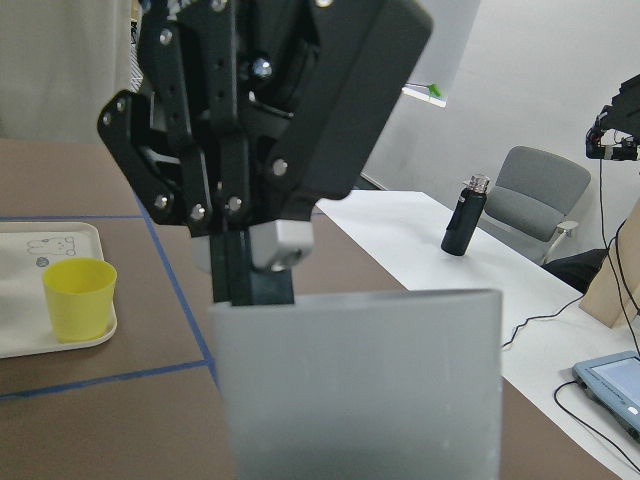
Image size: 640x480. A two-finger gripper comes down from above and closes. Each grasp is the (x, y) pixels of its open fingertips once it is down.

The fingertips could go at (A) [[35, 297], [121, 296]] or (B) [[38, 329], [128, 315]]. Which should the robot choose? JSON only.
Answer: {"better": "A", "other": "slips"}

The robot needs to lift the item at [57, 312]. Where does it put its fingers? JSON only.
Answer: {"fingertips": [[36, 294], [121, 294]]}

